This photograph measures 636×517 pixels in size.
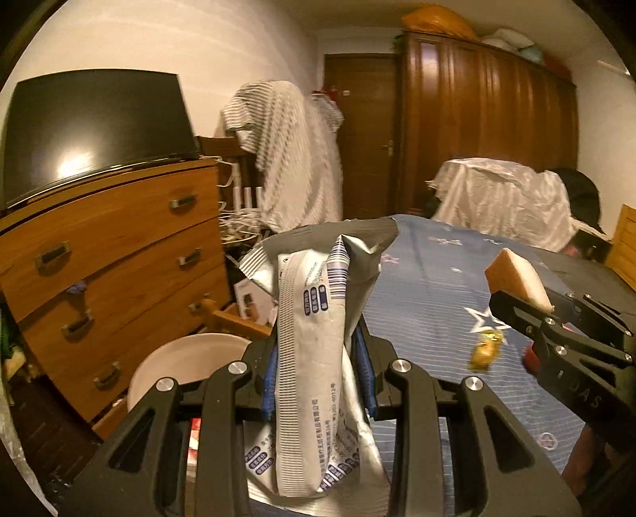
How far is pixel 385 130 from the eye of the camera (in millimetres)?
2374

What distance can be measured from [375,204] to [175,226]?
7.954 ft

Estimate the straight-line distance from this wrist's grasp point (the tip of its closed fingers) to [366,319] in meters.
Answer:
0.41

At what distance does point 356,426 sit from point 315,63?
329.1 cm

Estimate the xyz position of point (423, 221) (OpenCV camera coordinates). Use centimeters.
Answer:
(58.9, -23.7, 128.4)

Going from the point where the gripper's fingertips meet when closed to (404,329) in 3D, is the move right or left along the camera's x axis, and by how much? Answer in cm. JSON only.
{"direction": "right", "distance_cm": 17.9}

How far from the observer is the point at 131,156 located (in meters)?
0.64

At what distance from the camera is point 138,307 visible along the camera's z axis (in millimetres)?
545

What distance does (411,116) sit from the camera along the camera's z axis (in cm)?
178.4

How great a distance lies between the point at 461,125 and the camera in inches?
64.81

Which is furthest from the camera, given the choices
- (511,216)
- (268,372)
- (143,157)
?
(511,216)

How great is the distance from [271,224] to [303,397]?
1.24 metres

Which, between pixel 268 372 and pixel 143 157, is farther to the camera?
pixel 143 157

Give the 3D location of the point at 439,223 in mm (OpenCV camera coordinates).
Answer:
(698, -231, 1286)

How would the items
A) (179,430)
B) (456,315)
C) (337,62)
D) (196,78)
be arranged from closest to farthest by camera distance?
(179,430)
(456,315)
(196,78)
(337,62)

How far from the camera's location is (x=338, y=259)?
0.332ft

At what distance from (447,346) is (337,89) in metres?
2.96

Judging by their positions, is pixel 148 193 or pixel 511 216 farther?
pixel 511 216

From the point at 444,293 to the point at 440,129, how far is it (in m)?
1.84

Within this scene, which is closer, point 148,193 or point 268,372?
point 268,372

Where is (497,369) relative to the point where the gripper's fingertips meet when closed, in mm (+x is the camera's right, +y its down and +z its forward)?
(350, 174, 222)

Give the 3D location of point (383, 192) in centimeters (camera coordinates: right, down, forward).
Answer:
(73.5, -80.7, 265.6)

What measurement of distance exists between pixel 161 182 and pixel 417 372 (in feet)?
2.41

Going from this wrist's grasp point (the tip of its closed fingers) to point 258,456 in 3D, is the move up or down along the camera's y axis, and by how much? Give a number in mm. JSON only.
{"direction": "down", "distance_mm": 37}

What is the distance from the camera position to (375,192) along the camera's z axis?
268.6cm

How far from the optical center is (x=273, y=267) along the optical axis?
11.7 centimetres

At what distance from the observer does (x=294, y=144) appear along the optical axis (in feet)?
4.41
